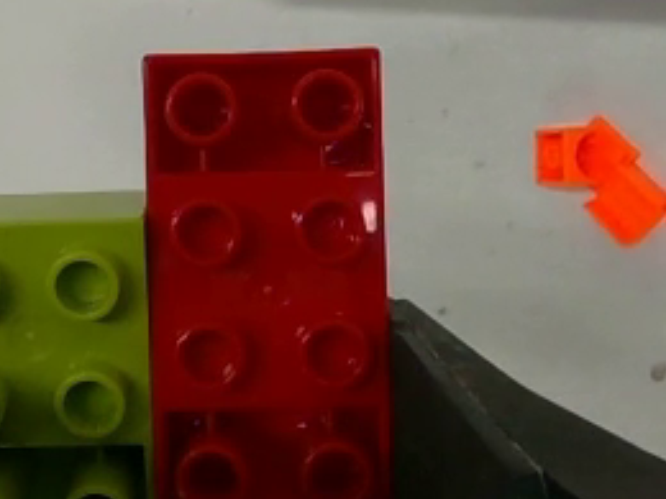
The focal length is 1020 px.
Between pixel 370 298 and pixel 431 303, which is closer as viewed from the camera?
pixel 370 298

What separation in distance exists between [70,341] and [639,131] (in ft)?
0.64

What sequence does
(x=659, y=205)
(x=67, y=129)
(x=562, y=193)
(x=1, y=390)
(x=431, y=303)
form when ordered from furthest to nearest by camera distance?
(x=67, y=129) → (x=431, y=303) → (x=562, y=193) → (x=659, y=205) → (x=1, y=390)

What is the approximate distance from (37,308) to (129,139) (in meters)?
0.32

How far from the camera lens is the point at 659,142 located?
0.28 m

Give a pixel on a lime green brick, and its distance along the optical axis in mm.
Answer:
(29, 367), 128 mm

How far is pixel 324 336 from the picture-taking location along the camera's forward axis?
13.1 centimetres

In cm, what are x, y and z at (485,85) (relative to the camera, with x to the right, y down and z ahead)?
(4.5, -5.0, 31.2)

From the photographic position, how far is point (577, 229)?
0.30 meters

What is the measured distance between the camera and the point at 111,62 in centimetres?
43.8

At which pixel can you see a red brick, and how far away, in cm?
(267, 290), 13.0 cm

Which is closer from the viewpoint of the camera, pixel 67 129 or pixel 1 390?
pixel 1 390

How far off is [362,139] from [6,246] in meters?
0.05

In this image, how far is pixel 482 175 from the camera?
316 millimetres

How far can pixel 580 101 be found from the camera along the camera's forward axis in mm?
291

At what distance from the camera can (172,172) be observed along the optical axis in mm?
129

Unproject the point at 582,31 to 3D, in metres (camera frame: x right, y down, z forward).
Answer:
(0.069, -0.061, 0.289)

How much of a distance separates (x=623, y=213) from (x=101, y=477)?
19.1cm

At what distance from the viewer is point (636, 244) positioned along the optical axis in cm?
28.5
